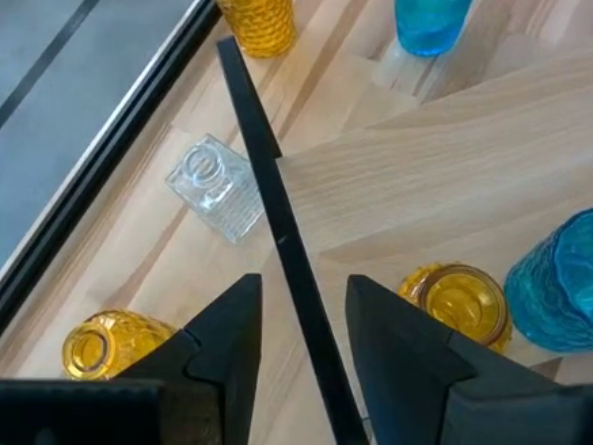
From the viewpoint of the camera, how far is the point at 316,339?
167 mm

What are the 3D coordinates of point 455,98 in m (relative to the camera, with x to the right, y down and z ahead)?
(0.122, -0.096, 0.345)

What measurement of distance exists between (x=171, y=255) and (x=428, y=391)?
13.53 inches

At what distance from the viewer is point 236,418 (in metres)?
0.068

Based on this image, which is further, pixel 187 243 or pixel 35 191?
pixel 35 191

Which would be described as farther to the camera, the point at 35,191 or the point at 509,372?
the point at 35,191

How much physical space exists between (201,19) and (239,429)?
472 millimetres

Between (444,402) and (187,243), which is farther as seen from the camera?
(187,243)

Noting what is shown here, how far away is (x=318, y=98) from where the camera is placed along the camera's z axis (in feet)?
1.371

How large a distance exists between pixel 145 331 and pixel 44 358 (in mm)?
139

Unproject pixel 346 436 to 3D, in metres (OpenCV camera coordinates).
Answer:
(0.017, 0.074, 0.154)

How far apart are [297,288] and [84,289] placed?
0.287m

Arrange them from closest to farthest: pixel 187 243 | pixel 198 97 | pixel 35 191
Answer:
pixel 187 243, pixel 198 97, pixel 35 191

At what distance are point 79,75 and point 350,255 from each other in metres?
1.690

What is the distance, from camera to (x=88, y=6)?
5.800ft

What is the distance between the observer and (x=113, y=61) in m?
1.626

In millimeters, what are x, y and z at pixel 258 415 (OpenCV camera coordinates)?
(-29, 145, 328)

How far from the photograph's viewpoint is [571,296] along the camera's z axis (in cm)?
20.8

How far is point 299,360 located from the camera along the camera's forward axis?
0.338 meters

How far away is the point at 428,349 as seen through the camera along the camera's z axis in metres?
0.069

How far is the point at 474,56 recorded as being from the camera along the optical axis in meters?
0.407

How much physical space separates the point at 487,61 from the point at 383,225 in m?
0.203

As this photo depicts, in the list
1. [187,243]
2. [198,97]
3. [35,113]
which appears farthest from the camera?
[35,113]
